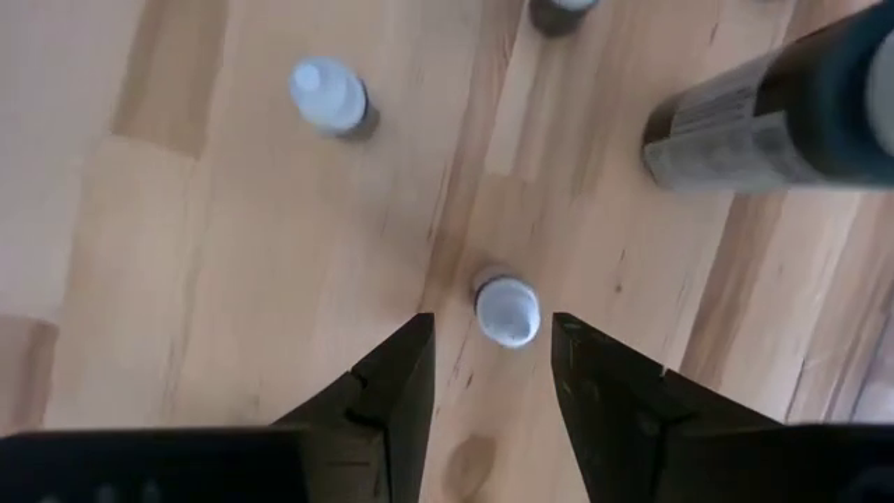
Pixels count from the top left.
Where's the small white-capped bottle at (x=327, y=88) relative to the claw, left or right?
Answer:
left
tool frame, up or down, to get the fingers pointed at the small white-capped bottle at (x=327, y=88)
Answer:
up
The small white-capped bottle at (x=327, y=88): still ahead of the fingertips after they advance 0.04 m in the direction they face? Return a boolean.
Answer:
false
